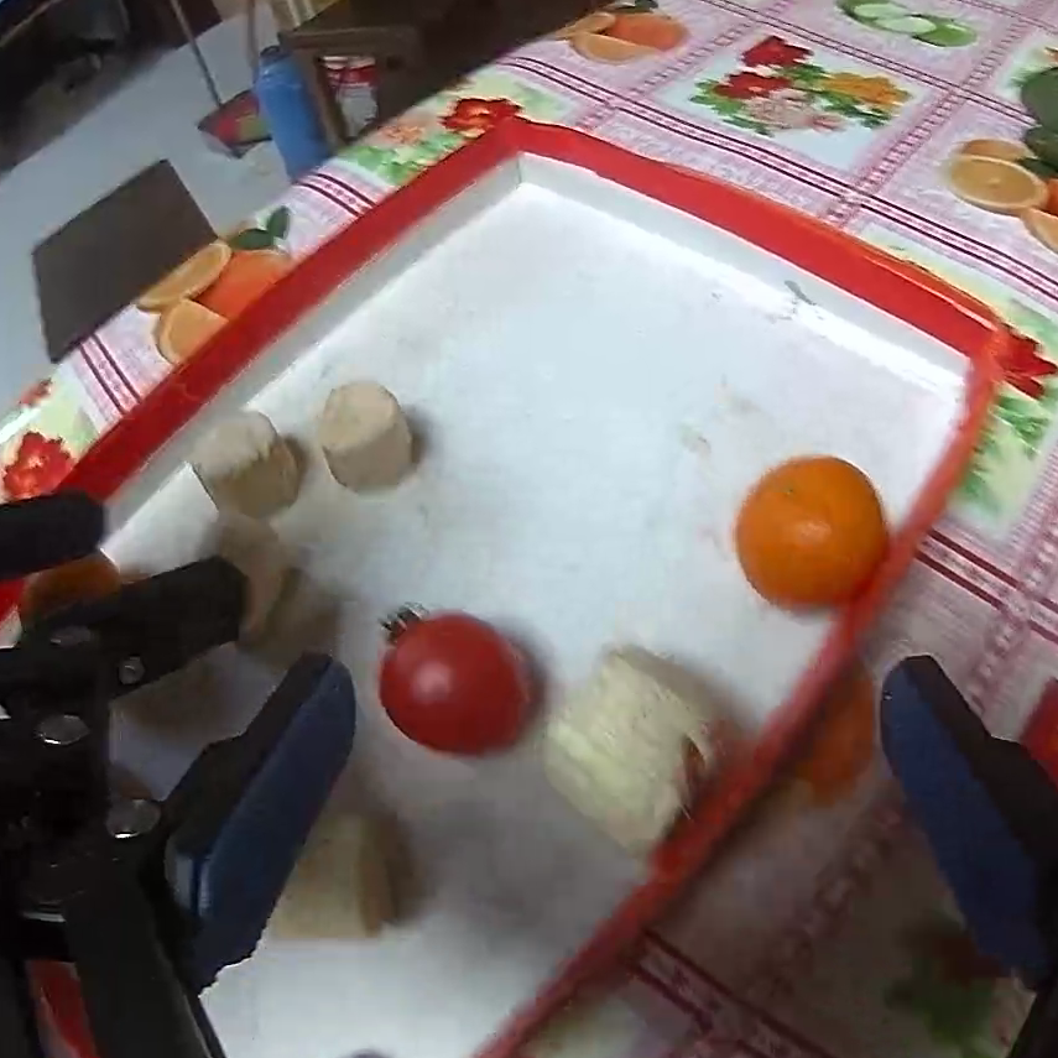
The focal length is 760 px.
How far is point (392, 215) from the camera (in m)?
0.255
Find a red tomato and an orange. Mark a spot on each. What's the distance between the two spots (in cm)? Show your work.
Red tomato: pixel (455, 681), depth ~ 15.0 cm
Orange: pixel (811, 529), depth ~ 15.9 cm
Difference across the image ~ 8.1 cm
Depth difference = 15.9 - 15.0 = 0.9 cm
Total distance = sqrt(difference across the image**2 + depth difference**2) = sqrt(8.1**2 + 0.9**2) = 8.1 cm
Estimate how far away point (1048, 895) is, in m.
0.062
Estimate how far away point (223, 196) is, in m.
1.755
